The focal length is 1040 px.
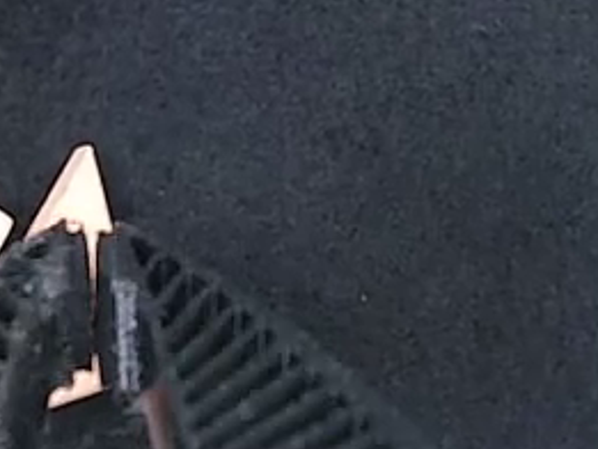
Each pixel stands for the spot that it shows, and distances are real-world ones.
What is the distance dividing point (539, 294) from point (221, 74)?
0.07 m

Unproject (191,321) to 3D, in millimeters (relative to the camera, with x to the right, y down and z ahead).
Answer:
(-12, 11, 114)

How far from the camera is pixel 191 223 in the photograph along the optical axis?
0.17 metres

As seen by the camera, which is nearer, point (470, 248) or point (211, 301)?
point (211, 301)

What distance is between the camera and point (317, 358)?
0.351ft

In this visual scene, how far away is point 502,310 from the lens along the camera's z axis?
193 millimetres

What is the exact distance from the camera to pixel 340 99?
0.18m

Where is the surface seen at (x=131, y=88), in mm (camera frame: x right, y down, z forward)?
(-27, -22, 165)

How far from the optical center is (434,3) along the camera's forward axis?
191mm

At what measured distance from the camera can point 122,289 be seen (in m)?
0.12

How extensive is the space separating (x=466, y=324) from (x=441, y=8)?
0.187 feet

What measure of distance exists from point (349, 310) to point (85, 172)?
2.03 inches

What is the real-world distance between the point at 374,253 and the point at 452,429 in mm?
33

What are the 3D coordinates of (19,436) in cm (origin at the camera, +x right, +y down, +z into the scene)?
(-2.8, 2.1, 10.3)

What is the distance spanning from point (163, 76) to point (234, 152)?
0.02 metres

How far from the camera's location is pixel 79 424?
0.518ft

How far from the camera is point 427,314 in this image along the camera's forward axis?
186mm

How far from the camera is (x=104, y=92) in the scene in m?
0.16

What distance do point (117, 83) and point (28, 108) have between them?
1.5 cm
